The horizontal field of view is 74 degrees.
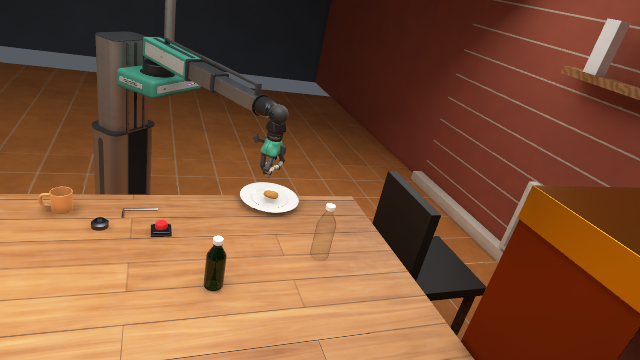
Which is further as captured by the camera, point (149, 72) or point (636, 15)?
point (636, 15)

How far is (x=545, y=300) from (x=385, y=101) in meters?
4.17

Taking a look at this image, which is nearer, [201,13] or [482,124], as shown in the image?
[482,124]

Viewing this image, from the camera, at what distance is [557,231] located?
1.02 m

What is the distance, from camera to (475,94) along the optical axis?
3.64 metres

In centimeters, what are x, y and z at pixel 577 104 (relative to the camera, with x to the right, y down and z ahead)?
(168.9, -49.5, 277.0)

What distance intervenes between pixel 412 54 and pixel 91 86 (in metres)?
3.66

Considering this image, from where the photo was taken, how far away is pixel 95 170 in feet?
7.62

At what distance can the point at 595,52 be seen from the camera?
2501 millimetres

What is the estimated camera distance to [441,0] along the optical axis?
4096mm

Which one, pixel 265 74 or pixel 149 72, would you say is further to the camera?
pixel 265 74

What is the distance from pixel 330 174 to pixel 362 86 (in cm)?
200.0

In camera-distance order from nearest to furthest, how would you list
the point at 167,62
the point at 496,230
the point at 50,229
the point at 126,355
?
the point at 126,355, the point at 50,229, the point at 167,62, the point at 496,230

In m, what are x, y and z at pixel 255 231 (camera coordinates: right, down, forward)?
(-0.250, 0.199, 1.635)

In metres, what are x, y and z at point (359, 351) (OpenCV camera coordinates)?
(0.113, 0.492, 1.211)

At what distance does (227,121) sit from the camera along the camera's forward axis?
4.75m

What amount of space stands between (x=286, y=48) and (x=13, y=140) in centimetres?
426.1

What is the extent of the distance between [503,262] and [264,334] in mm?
703

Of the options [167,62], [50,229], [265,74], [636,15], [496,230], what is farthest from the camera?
[265,74]

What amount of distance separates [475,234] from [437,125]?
118.0cm

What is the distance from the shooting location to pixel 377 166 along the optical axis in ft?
14.61

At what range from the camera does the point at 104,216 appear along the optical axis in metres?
1.53

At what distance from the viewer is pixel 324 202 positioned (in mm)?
1950
